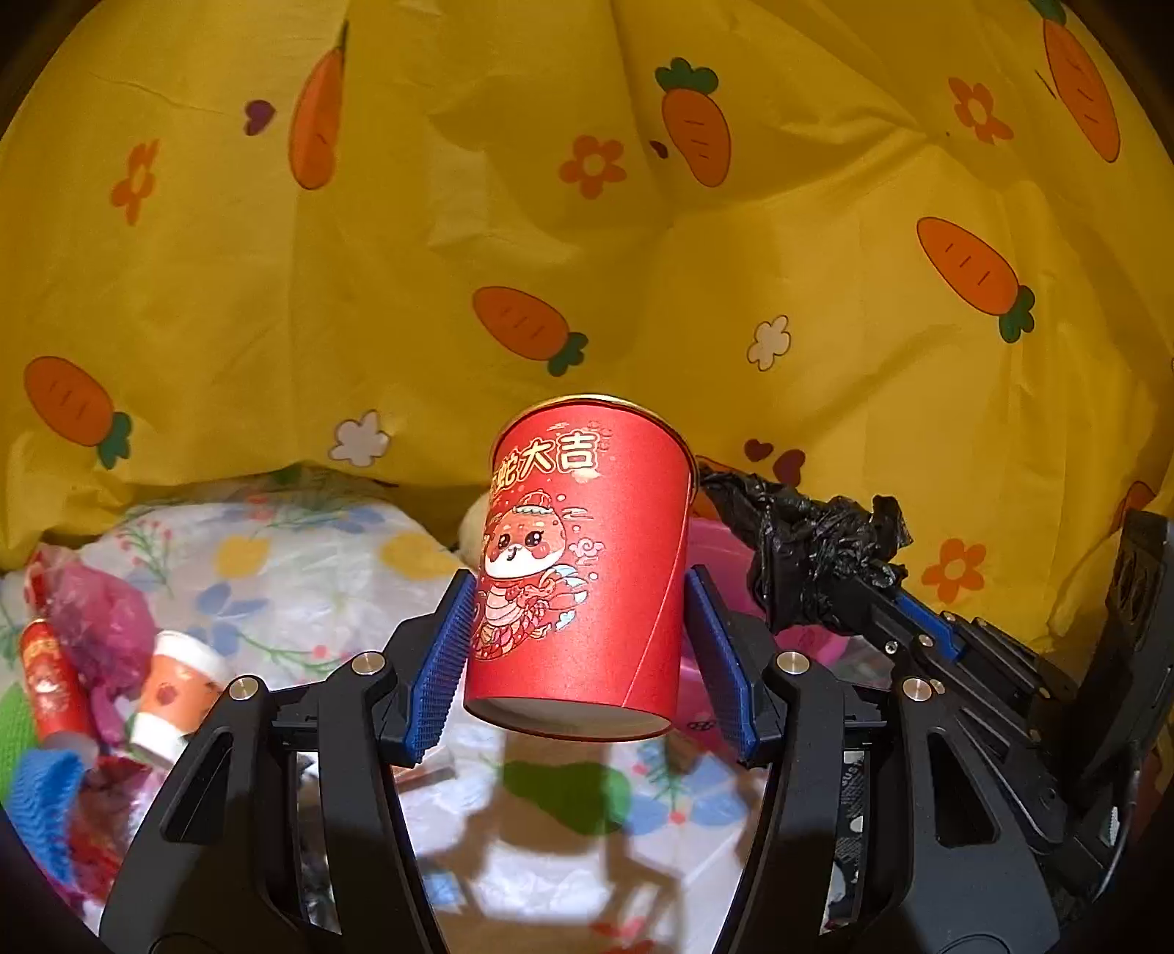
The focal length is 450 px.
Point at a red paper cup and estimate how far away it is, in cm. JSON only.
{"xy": [584, 566], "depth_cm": 9.8}
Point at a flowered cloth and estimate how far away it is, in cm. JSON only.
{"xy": [294, 558], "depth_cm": 35.0}
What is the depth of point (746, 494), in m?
0.188
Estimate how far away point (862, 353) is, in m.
0.410
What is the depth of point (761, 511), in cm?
17.8
